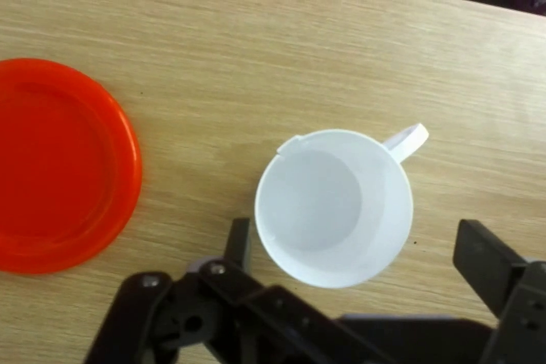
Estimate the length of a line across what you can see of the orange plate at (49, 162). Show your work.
Physical size ≈ 13.5 cm
Edges: (49, 61), (49, 272)
Size in the image = 272 - 61 = 211 px
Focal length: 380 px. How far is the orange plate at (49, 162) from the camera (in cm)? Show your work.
Depth = focal length · physical size / size in the image = 380 · 13.5 / 211 = 24.3 cm
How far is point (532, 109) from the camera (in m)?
0.268
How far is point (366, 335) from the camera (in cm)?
8.4
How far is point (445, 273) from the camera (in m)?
0.270
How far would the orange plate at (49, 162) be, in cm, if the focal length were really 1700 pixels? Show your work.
Depth = focal length · physical size / size in the image = 1700 · 13.5 / 211 = 108.8 cm
